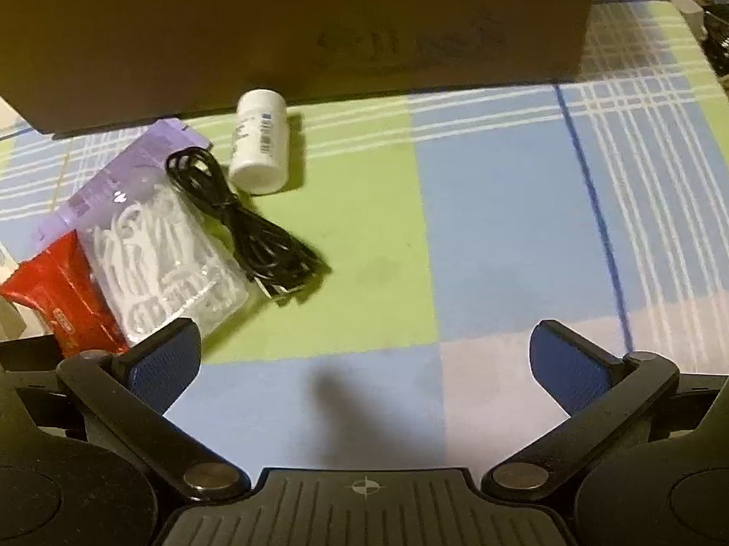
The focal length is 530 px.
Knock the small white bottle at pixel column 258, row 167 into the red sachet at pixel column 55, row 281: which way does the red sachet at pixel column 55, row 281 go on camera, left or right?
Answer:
Left
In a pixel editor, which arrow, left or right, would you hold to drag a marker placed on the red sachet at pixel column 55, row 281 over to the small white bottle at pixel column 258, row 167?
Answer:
Right
